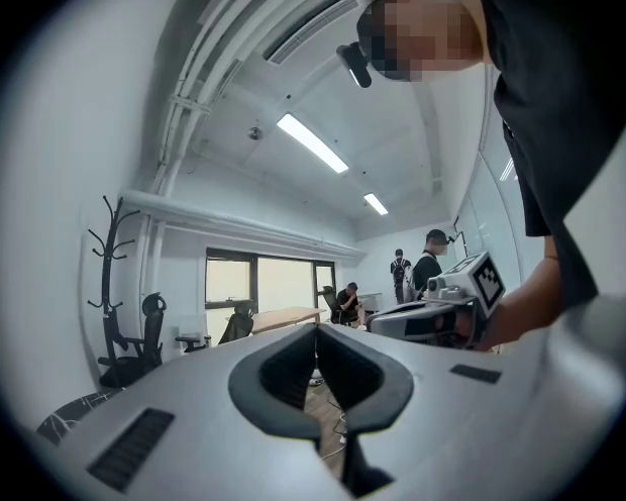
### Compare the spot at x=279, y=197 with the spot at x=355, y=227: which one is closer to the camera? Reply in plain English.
It's the spot at x=279, y=197.

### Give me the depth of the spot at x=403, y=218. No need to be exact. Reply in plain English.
The camera is 4.2 m from the spot at x=403, y=218.

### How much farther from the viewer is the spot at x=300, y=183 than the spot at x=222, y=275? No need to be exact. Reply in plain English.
Close to 0.8 m.

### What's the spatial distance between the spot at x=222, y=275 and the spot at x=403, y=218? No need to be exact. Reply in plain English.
roughly 4.8 m

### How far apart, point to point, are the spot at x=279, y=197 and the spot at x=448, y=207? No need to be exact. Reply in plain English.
Estimated: 4.6 m.

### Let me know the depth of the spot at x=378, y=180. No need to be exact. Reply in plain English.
3.2 m or so.

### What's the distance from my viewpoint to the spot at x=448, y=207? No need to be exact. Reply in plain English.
About 3.4 m.

